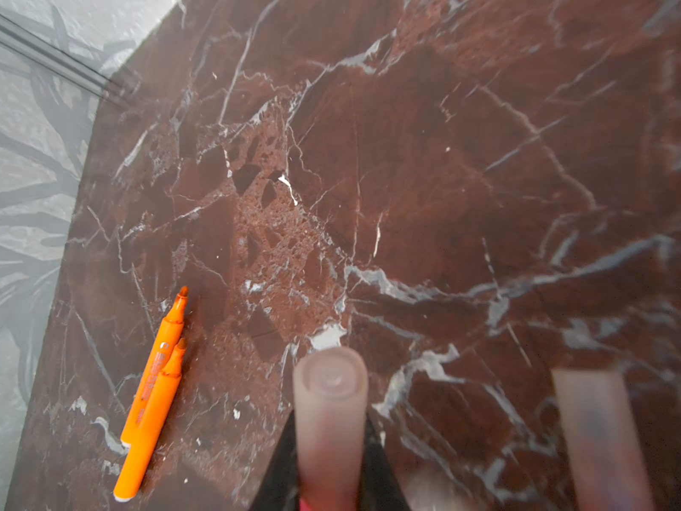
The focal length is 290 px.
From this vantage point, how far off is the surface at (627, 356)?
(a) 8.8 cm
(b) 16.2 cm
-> a
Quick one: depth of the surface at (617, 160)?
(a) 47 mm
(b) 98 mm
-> b
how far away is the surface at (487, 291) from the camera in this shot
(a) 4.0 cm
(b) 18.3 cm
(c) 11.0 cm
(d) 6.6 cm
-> c
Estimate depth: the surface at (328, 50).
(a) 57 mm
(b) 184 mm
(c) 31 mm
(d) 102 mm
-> b
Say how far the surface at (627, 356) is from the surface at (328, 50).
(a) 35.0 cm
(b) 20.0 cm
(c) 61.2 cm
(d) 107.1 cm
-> b
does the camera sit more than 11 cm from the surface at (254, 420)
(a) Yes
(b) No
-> a
